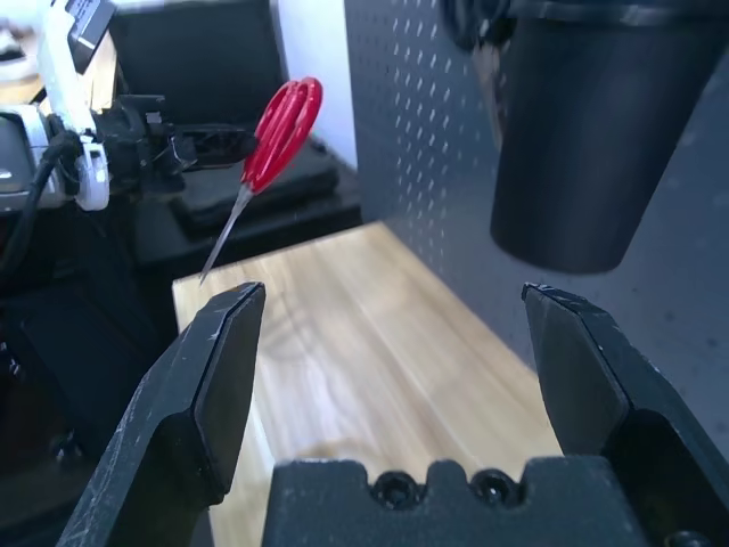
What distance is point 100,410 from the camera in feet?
2.892

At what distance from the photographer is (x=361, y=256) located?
0.581 meters

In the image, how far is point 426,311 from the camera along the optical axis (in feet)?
1.591

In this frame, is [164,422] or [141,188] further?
[141,188]

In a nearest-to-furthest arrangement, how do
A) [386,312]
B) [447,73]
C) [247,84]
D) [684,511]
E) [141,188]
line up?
[684,511], [141,188], [447,73], [386,312], [247,84]

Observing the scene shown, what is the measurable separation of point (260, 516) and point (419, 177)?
359 millimetres

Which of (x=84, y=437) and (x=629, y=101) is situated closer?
(x=629, y=101)

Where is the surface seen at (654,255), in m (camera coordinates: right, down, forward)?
(0.174, -0.010, 0.263)

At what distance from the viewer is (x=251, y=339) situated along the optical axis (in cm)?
11.5

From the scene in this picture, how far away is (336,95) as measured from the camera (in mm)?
1016

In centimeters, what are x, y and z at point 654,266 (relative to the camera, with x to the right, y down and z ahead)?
(17.5, -0.4, 26.5)

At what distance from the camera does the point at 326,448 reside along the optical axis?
1.173 feet

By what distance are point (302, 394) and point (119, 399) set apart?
0.658 m

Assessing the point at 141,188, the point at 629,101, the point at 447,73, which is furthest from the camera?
the point at 447,73

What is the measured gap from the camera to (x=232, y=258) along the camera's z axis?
0.867 meters

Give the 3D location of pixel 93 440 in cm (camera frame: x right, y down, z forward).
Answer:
(-53.7, 33.9, 90.7)

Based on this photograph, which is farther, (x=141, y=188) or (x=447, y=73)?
(x=447, y=73)

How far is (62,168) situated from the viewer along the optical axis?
0.822 ft

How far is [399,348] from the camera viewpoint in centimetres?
44.4

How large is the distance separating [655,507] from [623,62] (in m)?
0.137

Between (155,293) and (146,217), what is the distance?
0.673ft

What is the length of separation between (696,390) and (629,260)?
0.084 m

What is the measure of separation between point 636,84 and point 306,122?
215mm
